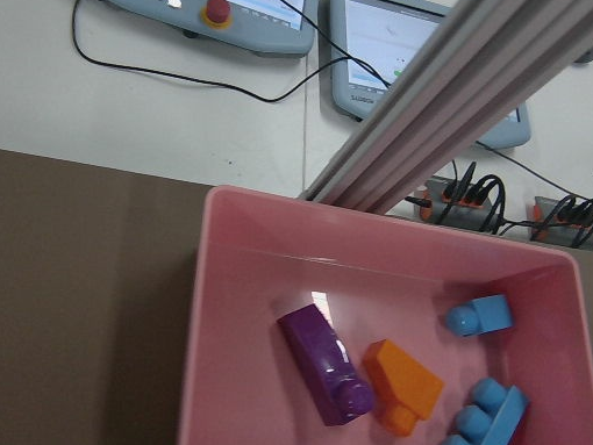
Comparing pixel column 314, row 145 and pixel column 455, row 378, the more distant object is pixel column 314, row 145.
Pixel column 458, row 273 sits 0.51 m from the camera.
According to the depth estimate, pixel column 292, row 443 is 0.43 m from the camera.
